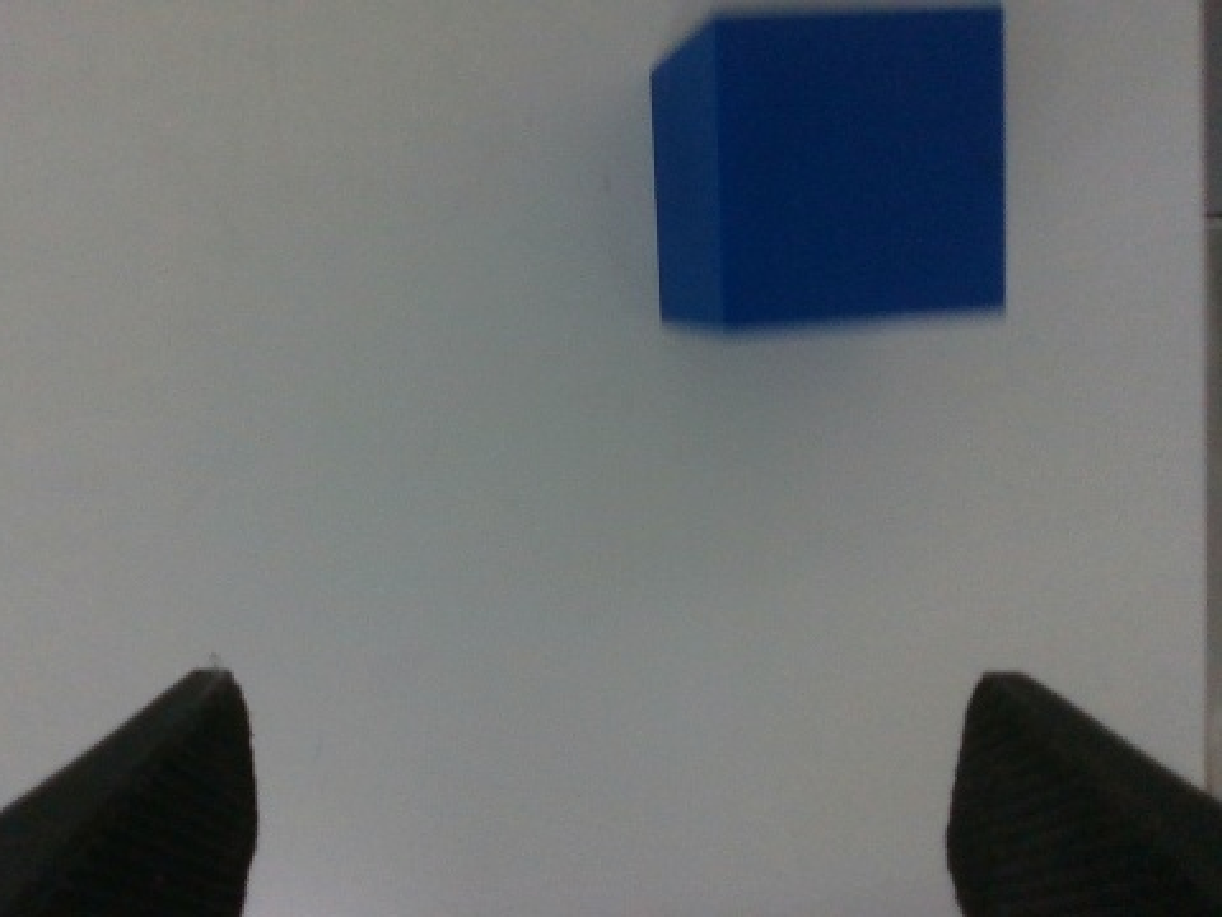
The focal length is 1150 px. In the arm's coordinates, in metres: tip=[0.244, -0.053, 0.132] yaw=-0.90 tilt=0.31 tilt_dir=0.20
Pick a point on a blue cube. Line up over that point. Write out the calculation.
Blue cube: pixel (826, 110)
Where the gripper would land: (482, 568)
Gap right in the image: about 0.053 m
Gap up in the image: about 0.084 m
Image right, in the arm's axes = (cos(yaw), sin(yaw)) = (cos(-0.90), sin(-0.90)) = (0.622, -0.783)
Image up, in the arm's axes = (-sin(yaw), cos(yaw)) = (0.783, 0.622)
Move = gap right * image right + gap up * image up = 0.053 * (0.622, -0.783) + 0.084 * (0.783, 0.622) = (0.099, 0.011) m
Target = tip + move = (0.244, -0.053) + (0.099, 0.011) = (0.343, -0.042) m
Distance to move = sqrt(0.099^2 + 0.011^2) = 0.100 m
Lined up before moving (within 0.02 m)? 0.100 >= 0.02, so no
